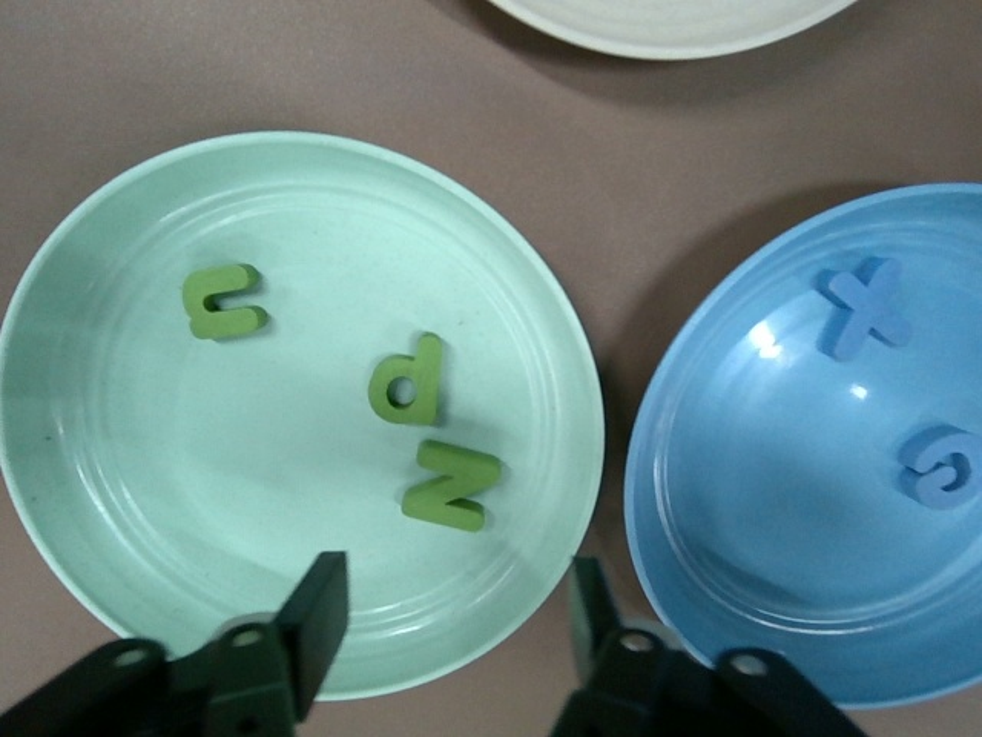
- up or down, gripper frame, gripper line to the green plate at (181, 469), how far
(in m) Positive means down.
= -0.023
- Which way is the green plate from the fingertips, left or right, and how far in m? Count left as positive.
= +0.105
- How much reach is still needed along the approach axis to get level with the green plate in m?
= 0.055
